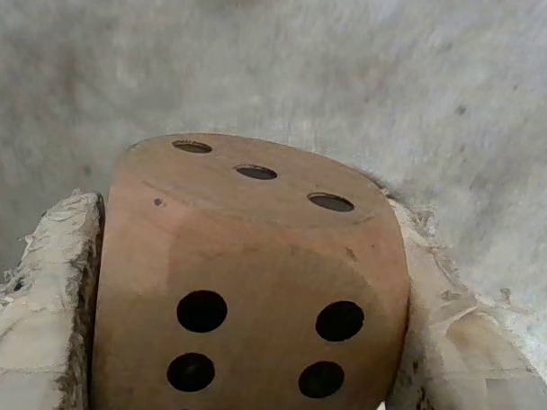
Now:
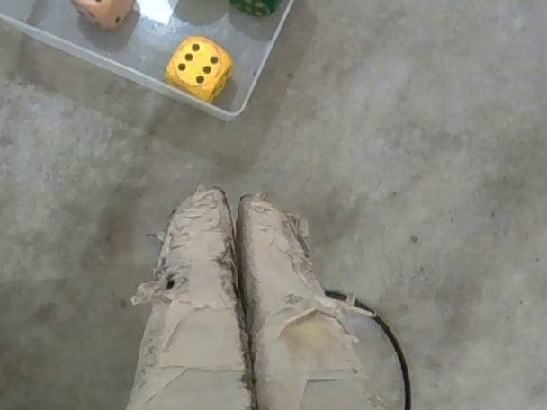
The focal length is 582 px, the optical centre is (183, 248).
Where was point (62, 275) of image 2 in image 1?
[9, 130]
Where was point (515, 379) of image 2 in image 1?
[538, 279]
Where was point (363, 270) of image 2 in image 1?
[390, 145]
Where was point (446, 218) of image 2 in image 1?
[509, 84]
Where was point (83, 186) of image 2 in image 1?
[29, 10]
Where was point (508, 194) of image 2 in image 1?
out of view
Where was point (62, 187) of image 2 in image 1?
[1, 10]
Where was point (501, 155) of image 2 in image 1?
out of view
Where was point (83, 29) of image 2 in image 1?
out of view
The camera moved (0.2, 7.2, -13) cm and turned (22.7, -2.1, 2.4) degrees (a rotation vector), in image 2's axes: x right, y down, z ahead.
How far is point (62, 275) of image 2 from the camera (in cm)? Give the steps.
In image 1: (9, 130)
Lens distortion: small
Without the rotation = (9, 130) rotated by (-22.7, 2.1, -2.4) degrees = (32, 371)
Disparity in y = 371 - 275 = 96 px
Pixels from centre = 371 - 248 = 123 px
Depth = (focal length * move down - pixels from centre * move ahead) / disparity = (582 * 7.2 - 123 * (-13)) / 96 = (4190.4 - (-1599)) / 96 = 5789.4 / 96 = 60.3 cm
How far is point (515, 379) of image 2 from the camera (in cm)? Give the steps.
In image 1: (538, 279)
Lens distortion: small
Without the rotation = (538, 279) rotated by (-22.7, 2.1, -2.4) degrees = (614, 514)
Disparity in y = 514 - 379 = 135 px
Pixels from centre = 514 - 248 = 266 px
Depth = (focal length * move down - pixels from centre * move ahead) / disparity = (582 * 7.2 - 266 * (-13)) / 135 = (4190.4 - (-3458)) / 135 = 7648.4 / 135 = 56.7 cm
